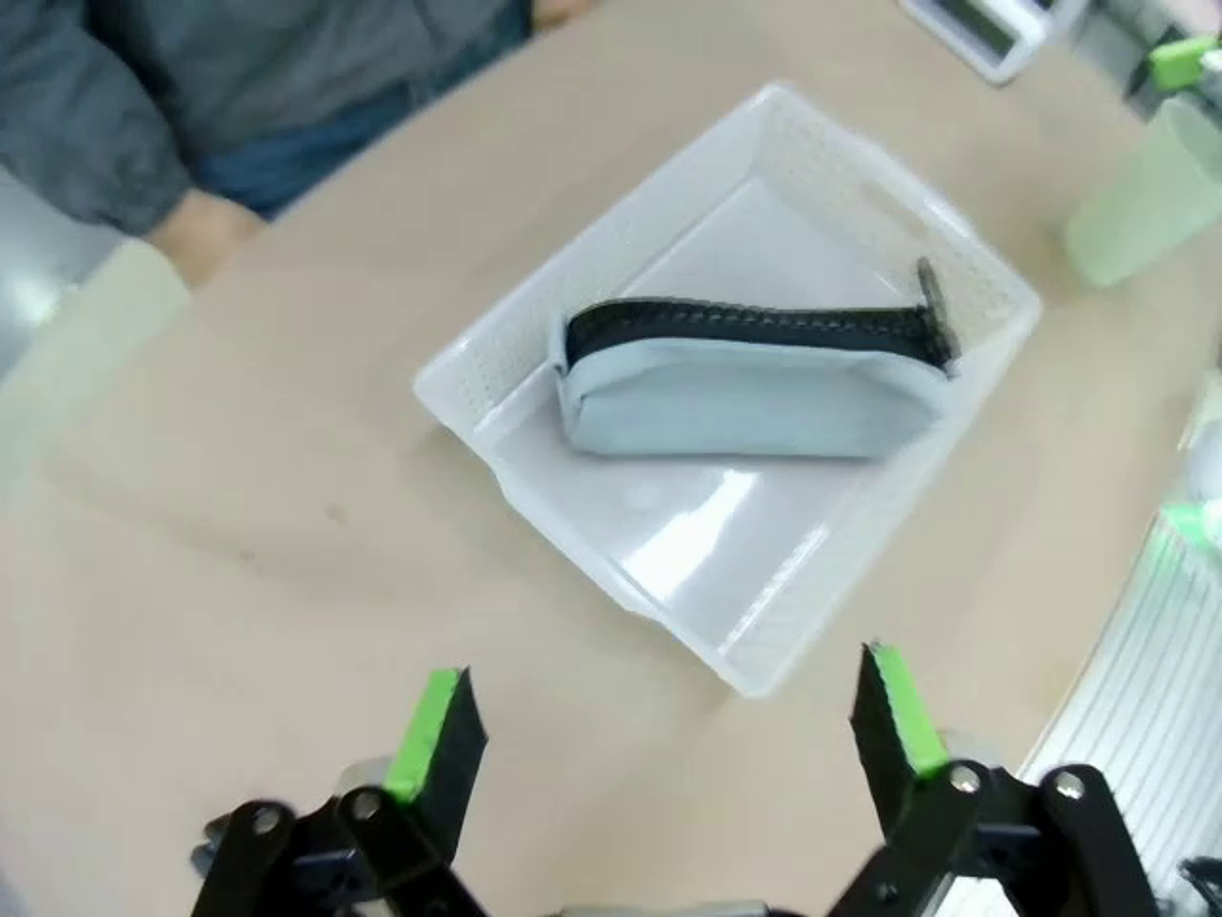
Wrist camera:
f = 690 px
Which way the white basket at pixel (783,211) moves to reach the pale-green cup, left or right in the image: right.
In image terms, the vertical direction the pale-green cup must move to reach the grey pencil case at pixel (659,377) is down.
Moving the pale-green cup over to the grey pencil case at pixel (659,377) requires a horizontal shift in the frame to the left.
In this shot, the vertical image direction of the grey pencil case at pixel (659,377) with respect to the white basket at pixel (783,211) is down.
